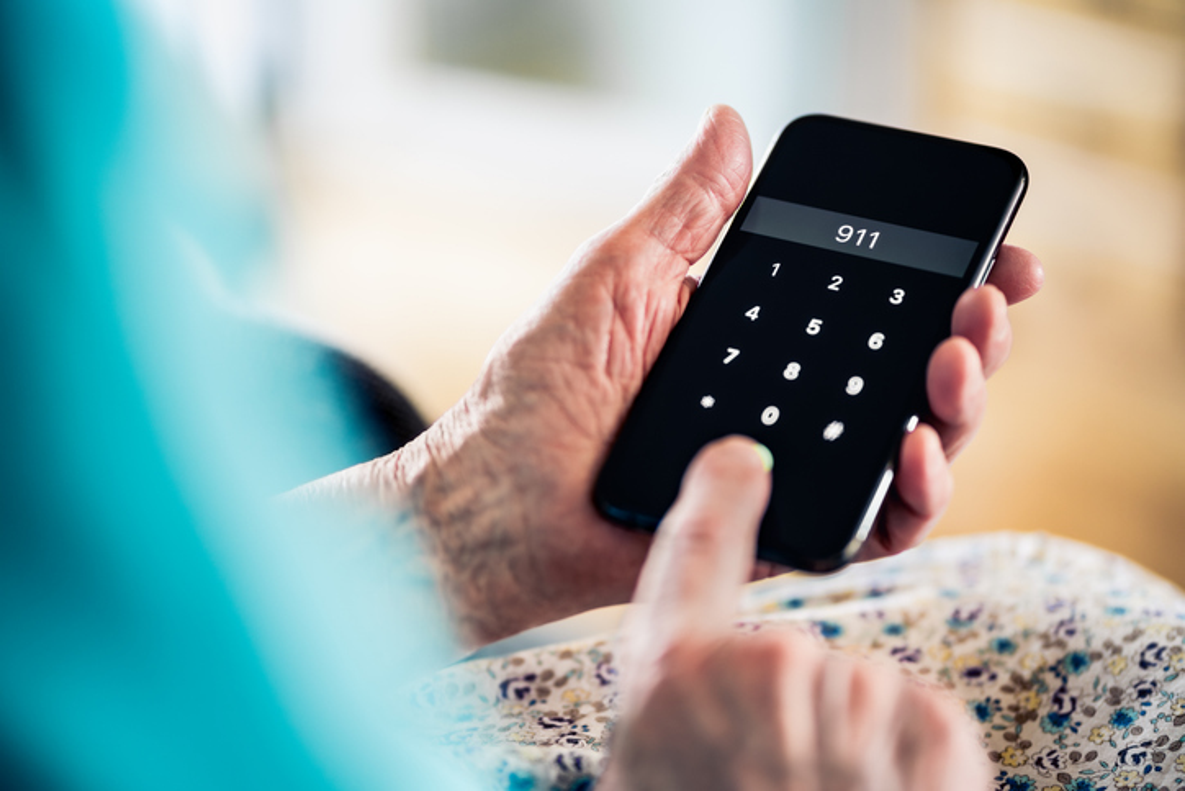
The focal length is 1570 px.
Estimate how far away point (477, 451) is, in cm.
47.1
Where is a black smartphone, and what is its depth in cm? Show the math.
Pixel: (819, 328)
Edge pixels: (655, 528), (940, 138)
Size in pixels = sqrt((940 - 655)^2 + (528 - 138)^2) = 483 px
Actual size: about 14.3 cm
Depth = focal length * actual size / size in pixels = 1570 * 14.3 / 483 = 46.5 cm
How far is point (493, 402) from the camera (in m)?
0.476
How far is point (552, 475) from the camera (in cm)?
45.8
